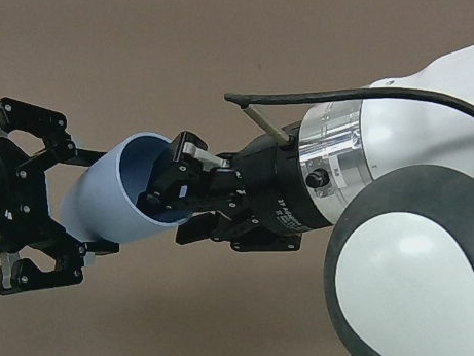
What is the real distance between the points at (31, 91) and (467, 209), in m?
0.707
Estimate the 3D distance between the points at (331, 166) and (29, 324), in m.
0.550
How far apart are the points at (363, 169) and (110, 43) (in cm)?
56.6
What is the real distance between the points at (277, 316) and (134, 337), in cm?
17.4
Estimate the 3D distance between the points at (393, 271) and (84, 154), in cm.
33.1
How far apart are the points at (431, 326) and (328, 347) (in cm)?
55.7
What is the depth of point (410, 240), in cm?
29.6
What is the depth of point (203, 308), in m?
0.846
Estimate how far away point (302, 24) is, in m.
0.880
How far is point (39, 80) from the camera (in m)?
0.875
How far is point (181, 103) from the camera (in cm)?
87.3
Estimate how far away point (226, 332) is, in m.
0.843
